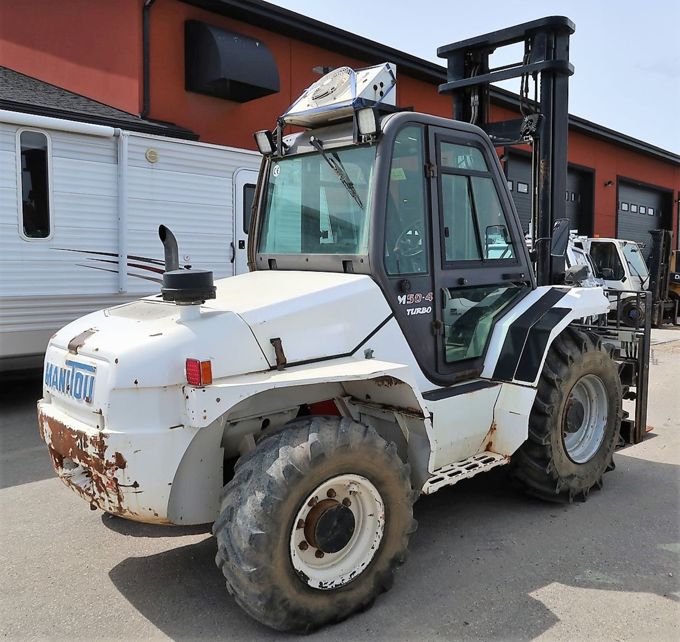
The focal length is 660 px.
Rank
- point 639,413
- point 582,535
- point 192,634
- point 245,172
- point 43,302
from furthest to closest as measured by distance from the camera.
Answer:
1. point 245,172
2. point 43,302
3. point 639,413
4. point 582,535
5. point 192,634

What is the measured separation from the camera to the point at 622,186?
27.3 metres

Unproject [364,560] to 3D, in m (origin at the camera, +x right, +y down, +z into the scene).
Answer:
(0.12, 1.18, 3.26)

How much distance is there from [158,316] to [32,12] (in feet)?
41.6

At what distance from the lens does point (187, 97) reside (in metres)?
11.9

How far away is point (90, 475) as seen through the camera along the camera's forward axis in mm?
3080

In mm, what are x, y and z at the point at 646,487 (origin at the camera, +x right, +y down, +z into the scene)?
(2365, 1287, 5094)

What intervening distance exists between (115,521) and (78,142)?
4986 millimetres

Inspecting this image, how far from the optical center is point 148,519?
9.89 feet

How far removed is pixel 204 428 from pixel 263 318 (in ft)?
1.97

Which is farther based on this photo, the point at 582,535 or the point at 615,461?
the point at 615,461

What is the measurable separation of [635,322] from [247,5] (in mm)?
9518

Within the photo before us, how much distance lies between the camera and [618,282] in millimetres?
16016

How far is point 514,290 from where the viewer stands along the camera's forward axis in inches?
184

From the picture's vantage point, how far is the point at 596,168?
81.4 ft

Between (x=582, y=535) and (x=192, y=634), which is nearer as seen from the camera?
(x=192, y=634)

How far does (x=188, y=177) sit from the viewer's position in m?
8.59

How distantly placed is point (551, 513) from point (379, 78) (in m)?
3.09

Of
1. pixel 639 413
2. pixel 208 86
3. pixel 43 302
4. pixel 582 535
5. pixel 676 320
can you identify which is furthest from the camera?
pixel 676 320

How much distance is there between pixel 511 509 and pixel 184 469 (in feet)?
8.27

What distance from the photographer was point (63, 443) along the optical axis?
10.5ft

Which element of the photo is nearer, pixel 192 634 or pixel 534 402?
pixel 192 634

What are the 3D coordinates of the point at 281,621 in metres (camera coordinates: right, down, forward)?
(-0.26, 1.35, 2.96)
